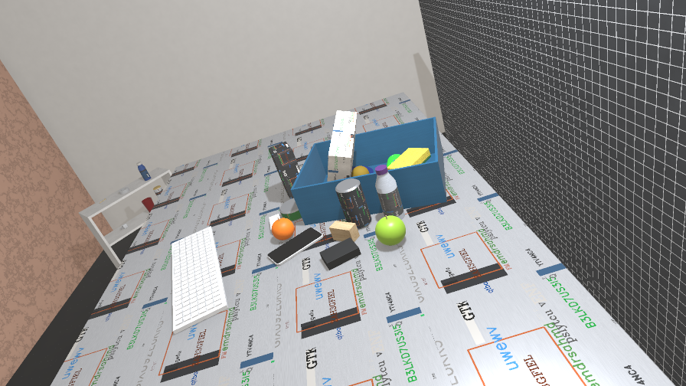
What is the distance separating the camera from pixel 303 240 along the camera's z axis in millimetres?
1177

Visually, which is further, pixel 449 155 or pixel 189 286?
pixel 449 155

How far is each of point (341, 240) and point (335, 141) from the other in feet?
0.88

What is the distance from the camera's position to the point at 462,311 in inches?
32.21

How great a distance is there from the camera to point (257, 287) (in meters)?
1.07

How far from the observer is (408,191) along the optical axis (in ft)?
3.76

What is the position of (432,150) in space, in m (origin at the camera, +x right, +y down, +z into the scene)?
(0.282, -0.134, 1.395)

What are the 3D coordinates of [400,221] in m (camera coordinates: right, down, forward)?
(0.133, 0.067, 1.031)

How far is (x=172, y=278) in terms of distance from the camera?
3.927 feet

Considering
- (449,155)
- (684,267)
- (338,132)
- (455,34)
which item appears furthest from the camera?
(455,34)

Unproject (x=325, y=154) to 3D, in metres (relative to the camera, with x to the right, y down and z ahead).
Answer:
(-0.057, -0.128, 1.461)

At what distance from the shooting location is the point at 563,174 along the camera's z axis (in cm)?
107.2

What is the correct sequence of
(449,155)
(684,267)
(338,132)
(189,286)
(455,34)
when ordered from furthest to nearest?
(455,34)
(449,155)
(338,132)
(189,286)
(684,267)

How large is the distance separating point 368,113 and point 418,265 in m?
1.08

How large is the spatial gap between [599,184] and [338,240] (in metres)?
0.61

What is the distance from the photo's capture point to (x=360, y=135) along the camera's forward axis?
1.41 m

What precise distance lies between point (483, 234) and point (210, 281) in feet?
2.24

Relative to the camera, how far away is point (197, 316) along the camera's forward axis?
1019 mm

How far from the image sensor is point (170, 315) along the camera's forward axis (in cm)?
108.0

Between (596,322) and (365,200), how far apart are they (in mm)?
587

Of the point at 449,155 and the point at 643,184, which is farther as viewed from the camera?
the point at 449,155

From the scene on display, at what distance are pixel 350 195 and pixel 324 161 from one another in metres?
0.40

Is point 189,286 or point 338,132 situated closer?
point 189,286
